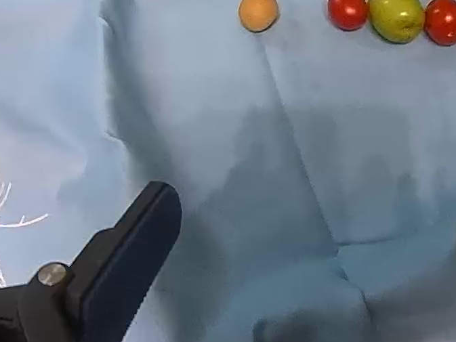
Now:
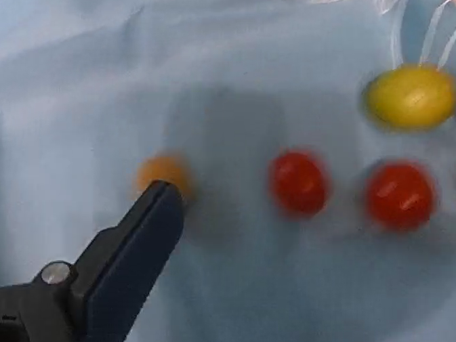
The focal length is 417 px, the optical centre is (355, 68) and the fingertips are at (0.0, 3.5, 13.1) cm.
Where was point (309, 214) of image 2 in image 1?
[355, 29]
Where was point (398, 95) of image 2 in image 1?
out of view
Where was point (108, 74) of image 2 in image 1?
out of view
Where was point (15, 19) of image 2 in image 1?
out of view
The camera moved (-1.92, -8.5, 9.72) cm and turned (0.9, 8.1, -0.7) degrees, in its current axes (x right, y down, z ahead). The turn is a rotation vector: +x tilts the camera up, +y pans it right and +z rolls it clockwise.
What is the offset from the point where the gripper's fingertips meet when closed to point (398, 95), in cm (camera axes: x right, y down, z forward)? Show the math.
Same point in image 1: out of view, so can't triangulate
Estimated depth ≈ 19.7 cm
Right of the camera = (x - centre x) · depth / focal length = (398 - 355) · 19.7 / 417 = 2.0 cm
Down from the camera = (y - centre y) · depth / focal length = (95 - 68) · 19.7 / 417 = 1.3 cm
Offset = (right, down, depth) - fingertips = (2.0, 1.3, 19.7) - (0.0, 3.5, 13.1) = (2.0, -2.2, 6.6) cm
Between the fingers? no
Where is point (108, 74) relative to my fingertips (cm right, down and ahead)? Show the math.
Same point in image 1: out of view, so can't triangulate
Estimated depth ≈ 18.6 cm
Right of the camera ≈ -12.6 cm
Down from the camera ≈ 0.3 cm
Offset = (right, down, depth) - fingertips = (-12.6, 0.3, 18.6) - (0.0, 3.5, 13.1) = (-12.6, -3.2, 5.5) cm
Between the fingers? no
